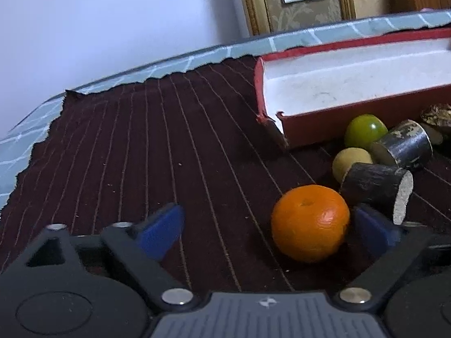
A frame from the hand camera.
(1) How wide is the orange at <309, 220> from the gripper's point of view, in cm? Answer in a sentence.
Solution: Side to side, the width of the orange at <309, 220> is about 3.9 cm.
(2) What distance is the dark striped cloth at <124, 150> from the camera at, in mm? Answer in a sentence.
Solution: The distance between the lens and the dark striped cloth at <124, 150> is 316 mm.
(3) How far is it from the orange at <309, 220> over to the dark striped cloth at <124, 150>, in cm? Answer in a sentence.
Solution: Measured in 3D, the distance from the orange at <309, 220> to the dark striped cloth at <124, 150> is 25.0 cm.
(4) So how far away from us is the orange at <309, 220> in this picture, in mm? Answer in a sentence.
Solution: The range from the camera to the orange at <309, 220> is 145 mm.
